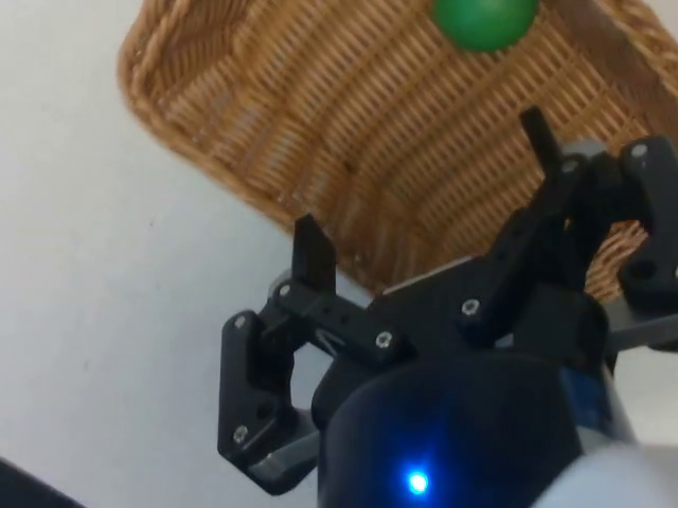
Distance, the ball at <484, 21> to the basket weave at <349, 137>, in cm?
roughly 9.6 cm
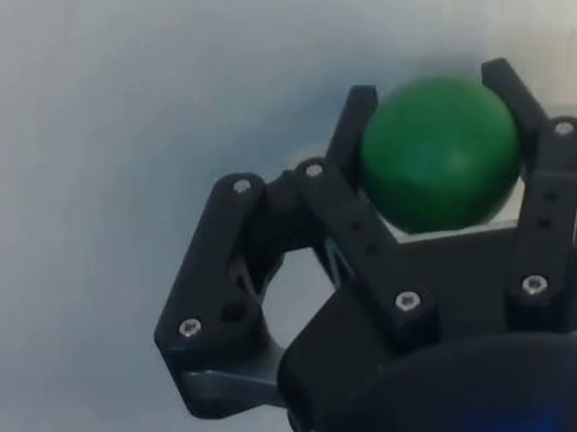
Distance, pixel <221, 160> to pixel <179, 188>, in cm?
roughly 2.1 cm
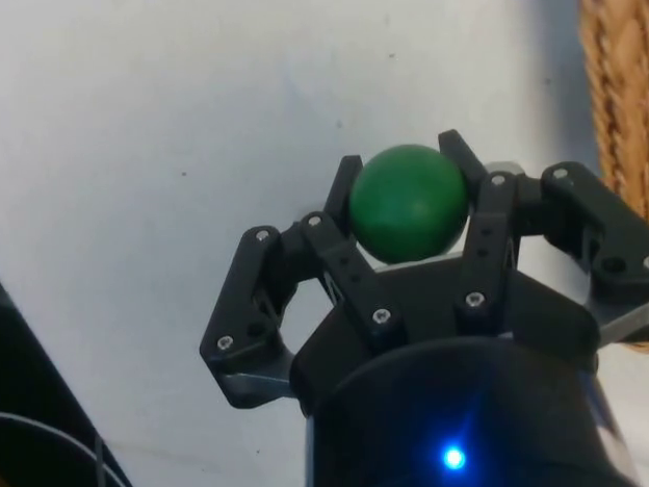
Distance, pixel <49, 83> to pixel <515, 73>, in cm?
roughly 28.7 cm
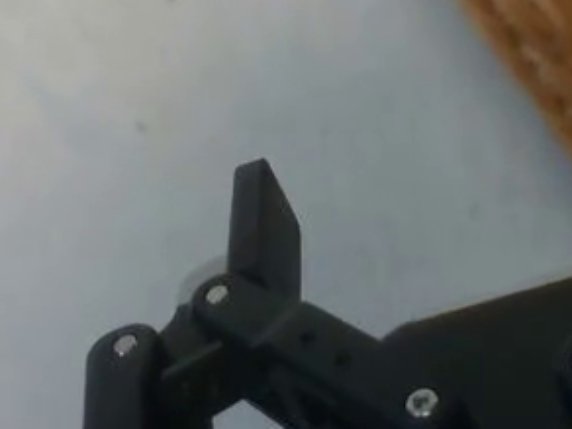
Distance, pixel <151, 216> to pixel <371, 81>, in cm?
roughly 10.6 cm
